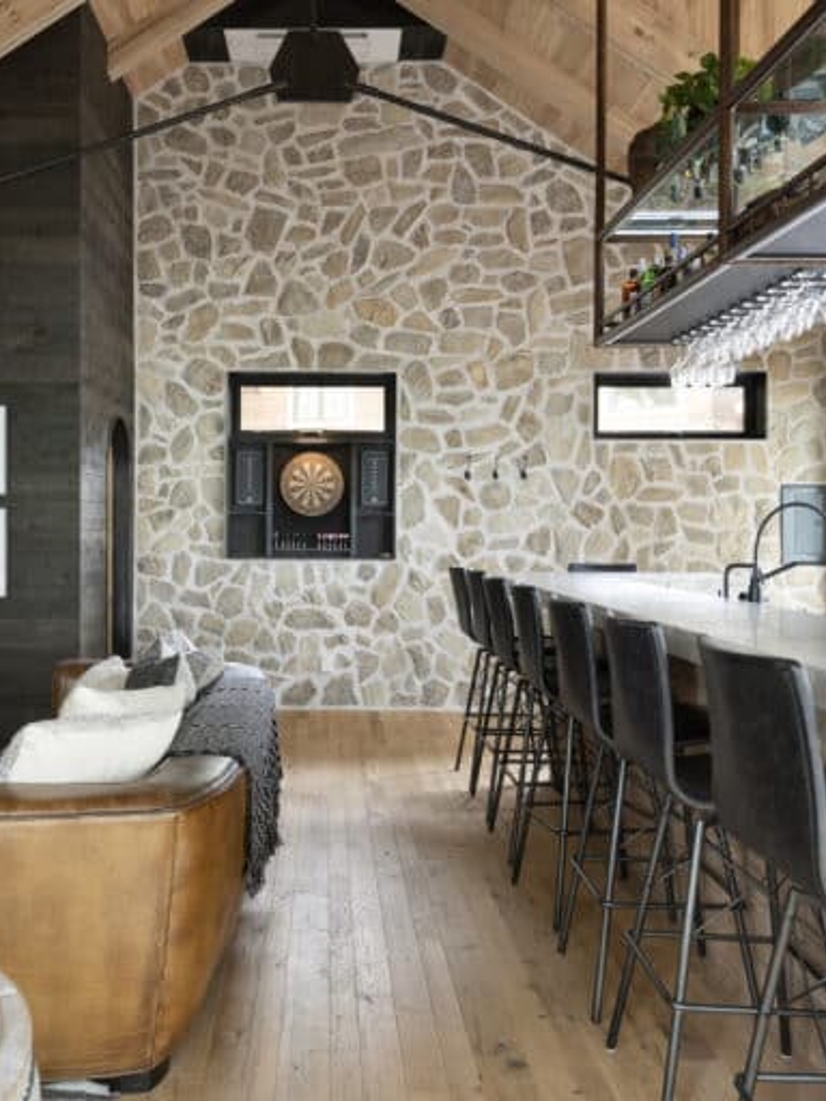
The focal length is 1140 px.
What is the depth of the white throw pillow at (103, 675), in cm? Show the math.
Edges: (70, 685), (124, 685)
Physical size ≈ 21.9 cm
Size in the image = 124 - 70 = 54 px
Depth = focal length * physical size / size in the image = 1140 * 21.9 / 54 = 462.3 cm
